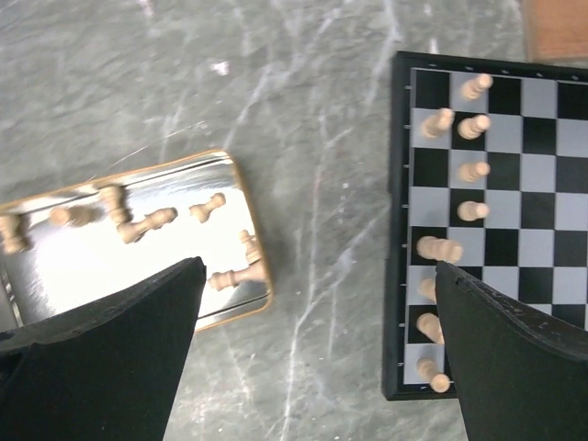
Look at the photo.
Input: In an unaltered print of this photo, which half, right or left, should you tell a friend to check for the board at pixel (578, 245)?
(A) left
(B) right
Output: B
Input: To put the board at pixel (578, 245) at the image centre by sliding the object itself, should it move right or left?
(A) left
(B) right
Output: A
